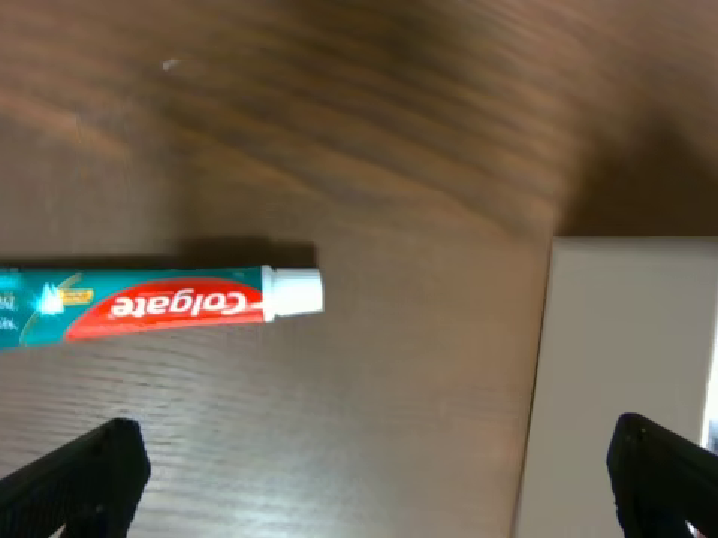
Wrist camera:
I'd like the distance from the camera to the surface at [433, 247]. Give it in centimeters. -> 22.2cm
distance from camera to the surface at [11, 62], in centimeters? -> 18.2cm
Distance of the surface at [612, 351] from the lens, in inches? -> 7.3in
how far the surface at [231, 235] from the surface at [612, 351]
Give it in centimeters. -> 15.9cm
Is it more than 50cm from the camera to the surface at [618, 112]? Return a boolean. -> False
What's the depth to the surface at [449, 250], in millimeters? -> 224mm
